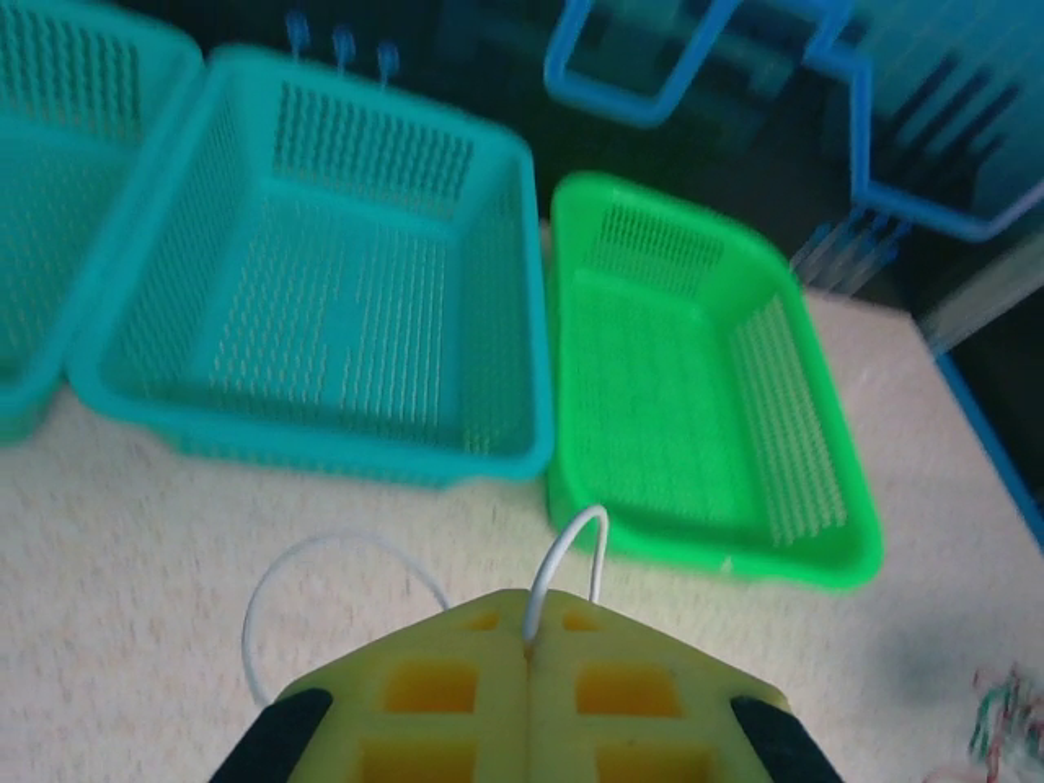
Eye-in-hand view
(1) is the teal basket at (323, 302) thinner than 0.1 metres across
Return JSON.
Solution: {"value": false}
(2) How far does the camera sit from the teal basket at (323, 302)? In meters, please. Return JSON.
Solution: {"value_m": 0.520}
